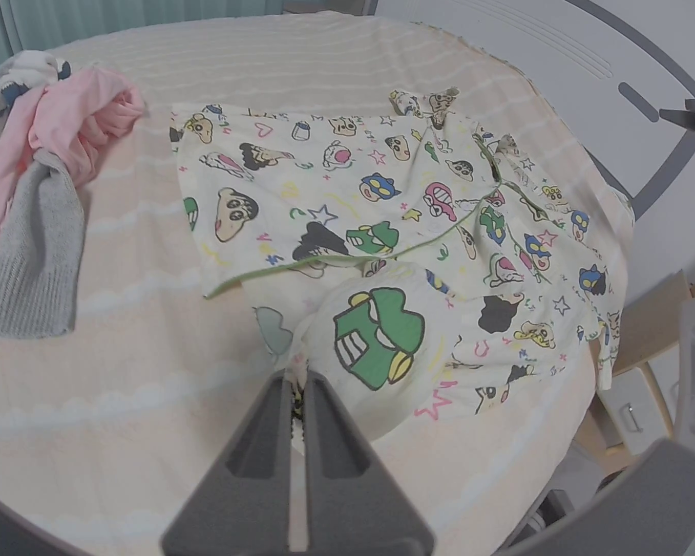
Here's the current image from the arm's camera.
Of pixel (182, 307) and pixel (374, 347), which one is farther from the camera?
Pixel (182, 307)
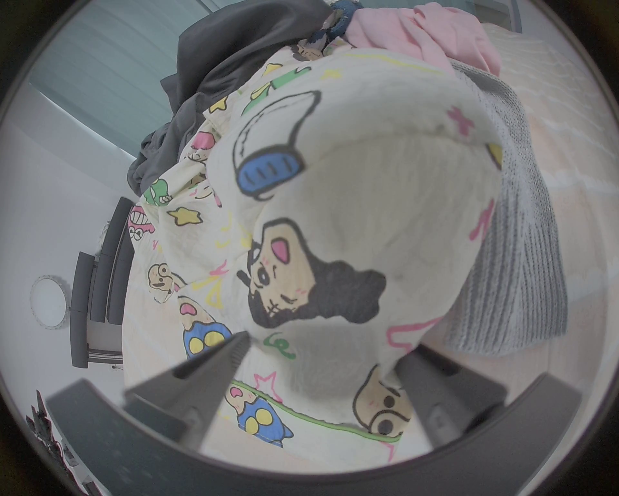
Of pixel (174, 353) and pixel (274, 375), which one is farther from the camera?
Pixel (174, 353)
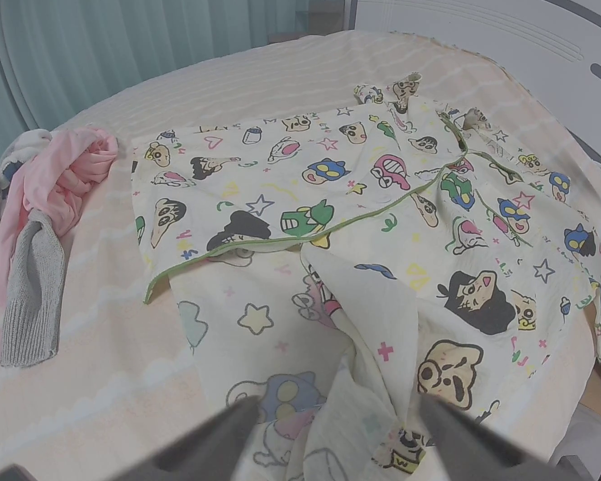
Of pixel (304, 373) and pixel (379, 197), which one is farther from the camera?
Pixel (379, 197)
